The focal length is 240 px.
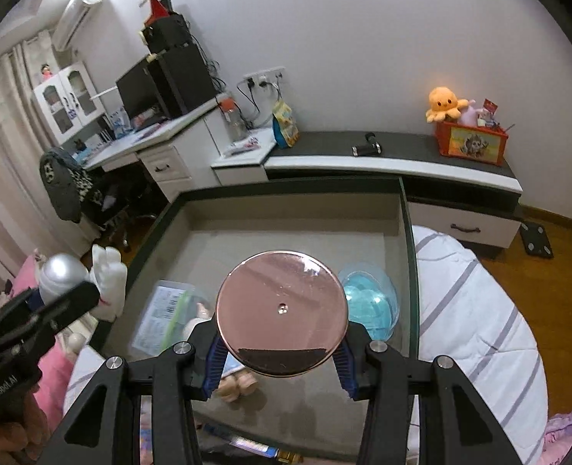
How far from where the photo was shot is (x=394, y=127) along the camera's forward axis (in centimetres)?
101.9

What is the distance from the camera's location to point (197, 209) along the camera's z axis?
30.9cm

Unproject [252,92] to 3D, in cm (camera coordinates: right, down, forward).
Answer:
(-17.9, -77.6, 113.8)

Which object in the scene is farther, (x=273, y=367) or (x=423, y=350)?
(x=423, y=350)

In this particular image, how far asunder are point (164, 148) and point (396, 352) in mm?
1132

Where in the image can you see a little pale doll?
(237, 384)

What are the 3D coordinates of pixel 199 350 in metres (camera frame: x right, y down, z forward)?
(-0.031, 0.042, 0.073)

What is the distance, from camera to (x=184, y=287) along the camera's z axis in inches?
8.18

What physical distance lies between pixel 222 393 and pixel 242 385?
1.5 cm

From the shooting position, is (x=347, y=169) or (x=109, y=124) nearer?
(x=347, y=169)

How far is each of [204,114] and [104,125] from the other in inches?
61.21

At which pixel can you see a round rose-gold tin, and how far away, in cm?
[282, 313], 7.6 cm

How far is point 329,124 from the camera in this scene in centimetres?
115.7

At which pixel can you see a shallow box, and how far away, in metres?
(406, 226), 0.184 metres

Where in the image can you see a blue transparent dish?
[369,301]

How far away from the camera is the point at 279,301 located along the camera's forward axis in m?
0.079

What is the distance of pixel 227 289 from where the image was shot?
8.2cm

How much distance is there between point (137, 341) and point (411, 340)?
0.228m

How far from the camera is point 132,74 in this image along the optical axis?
1047 mm

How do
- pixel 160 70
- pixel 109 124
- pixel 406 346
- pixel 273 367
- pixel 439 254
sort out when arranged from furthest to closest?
pixel 109 124, pixel 160 70, pixel 439 254, pixel 406 346, pixel 273 367

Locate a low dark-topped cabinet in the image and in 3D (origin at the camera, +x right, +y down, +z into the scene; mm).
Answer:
(398, 153), at (478, -338, 887)

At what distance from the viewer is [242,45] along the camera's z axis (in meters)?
0.946
